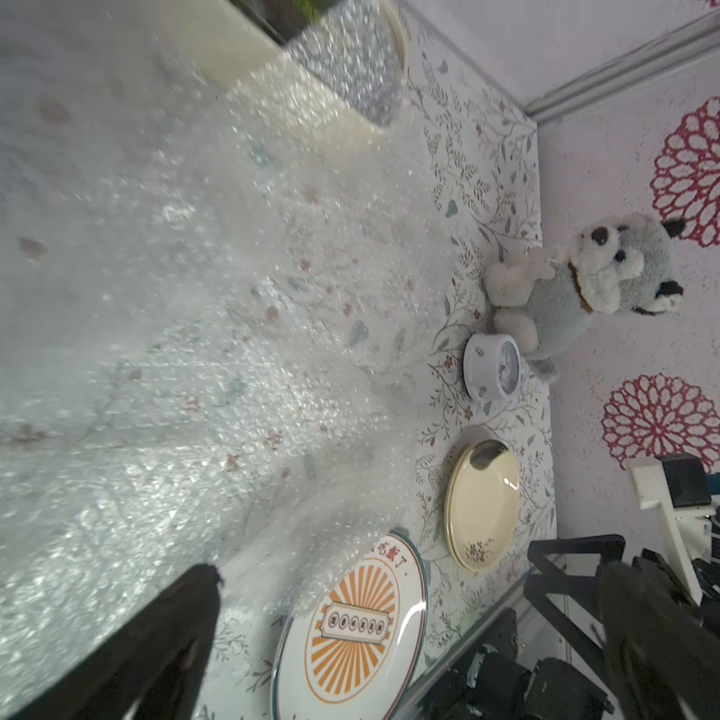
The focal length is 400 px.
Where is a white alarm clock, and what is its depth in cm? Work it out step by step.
Pixel: (493, 363)
Edges: (493, 334), (493, 399)
Size in pixels = 399 - 334 = 65 px
True size ≈ 7.7 cm
Depth = focal length * true size / size in pixels = 400 * 7.7 / 65 = 47.4 cm
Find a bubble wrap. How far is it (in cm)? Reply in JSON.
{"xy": [173, 418], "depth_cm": 25.9}
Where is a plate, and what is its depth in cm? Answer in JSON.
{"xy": [349, 653], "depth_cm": 35.6}
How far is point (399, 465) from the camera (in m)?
0.403
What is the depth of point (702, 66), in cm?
58.8
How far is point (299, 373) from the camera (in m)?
0.327
